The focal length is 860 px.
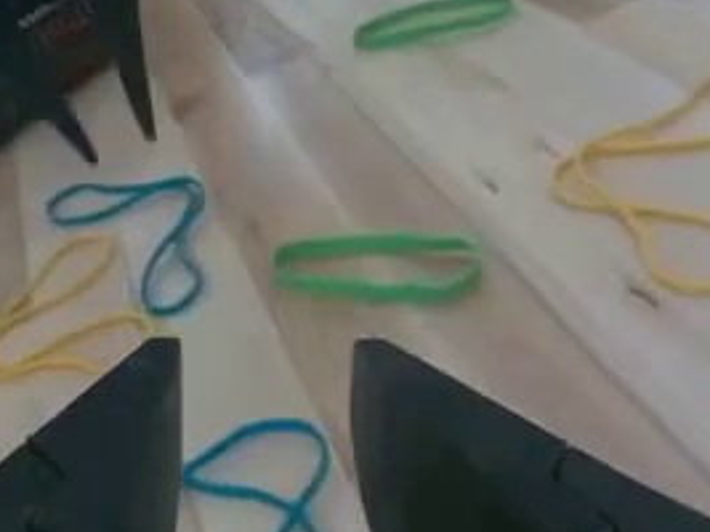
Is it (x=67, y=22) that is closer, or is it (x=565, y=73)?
(x=565, y=73)

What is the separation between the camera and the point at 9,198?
0.414 meters

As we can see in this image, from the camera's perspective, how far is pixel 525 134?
348 mm

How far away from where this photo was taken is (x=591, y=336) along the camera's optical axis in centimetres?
26.9

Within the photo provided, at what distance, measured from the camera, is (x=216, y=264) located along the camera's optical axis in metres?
0.335

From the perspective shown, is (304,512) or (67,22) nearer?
(304,512)

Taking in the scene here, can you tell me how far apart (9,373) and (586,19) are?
11.34 inches

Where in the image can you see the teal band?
[190, 200]

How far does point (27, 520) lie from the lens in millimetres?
59

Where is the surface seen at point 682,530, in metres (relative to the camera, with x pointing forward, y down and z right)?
(0.067, 0.019, 0.023)

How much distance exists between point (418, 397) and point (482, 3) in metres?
0.376

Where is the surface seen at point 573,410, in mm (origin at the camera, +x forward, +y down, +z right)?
(252, 39, 57)

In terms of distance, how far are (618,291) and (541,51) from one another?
5.80 inches

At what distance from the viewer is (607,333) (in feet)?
0.882

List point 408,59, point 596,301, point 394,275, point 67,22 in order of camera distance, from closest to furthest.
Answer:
point 596,301 < point 394,275 < point 408,59 < point 67,22

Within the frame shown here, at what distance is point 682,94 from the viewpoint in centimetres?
34.4

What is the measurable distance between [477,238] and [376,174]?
60mm

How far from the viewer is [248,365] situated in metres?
0.291
